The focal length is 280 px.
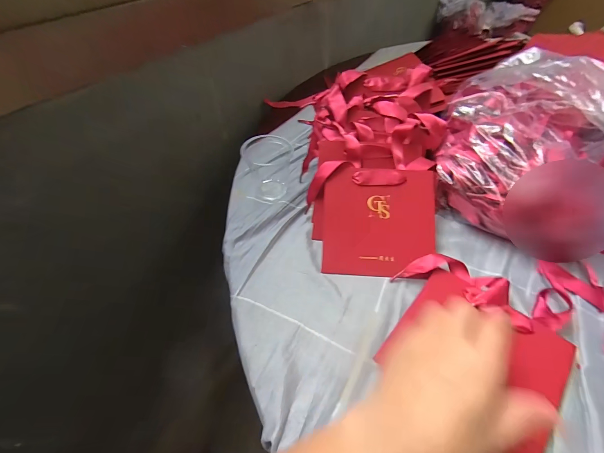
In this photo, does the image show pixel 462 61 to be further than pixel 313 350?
Yes

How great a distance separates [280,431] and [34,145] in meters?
0.47

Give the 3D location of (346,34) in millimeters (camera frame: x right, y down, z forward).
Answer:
(123, -533, 788)

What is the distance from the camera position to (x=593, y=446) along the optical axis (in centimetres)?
24.1

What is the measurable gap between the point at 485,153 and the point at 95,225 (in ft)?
2.16

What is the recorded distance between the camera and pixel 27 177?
363 mm

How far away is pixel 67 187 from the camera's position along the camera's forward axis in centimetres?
45.3

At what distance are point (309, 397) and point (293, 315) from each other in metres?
0.08

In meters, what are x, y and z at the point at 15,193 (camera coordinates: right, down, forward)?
(-0.341, -0.039, 0.338)

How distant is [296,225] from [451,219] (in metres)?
0.22

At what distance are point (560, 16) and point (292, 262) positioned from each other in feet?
4.90

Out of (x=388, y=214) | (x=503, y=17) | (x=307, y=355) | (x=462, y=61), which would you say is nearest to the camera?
(x=307, y=355)

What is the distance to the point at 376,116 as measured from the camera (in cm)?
42.0

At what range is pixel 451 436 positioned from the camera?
0.514 feet

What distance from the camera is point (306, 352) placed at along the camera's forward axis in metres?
0.29

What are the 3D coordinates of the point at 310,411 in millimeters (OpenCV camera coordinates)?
(8, 166, 255)

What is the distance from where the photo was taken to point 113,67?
2.025ft

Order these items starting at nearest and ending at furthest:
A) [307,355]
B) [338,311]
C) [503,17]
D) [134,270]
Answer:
[307,355] < [338,311] < [134,270] < [503,17]

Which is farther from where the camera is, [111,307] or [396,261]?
[111,307]

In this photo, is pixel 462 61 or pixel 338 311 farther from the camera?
pixel 462 61

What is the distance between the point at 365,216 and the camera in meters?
0.36

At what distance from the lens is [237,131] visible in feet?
1.93

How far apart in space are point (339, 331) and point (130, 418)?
0.71m
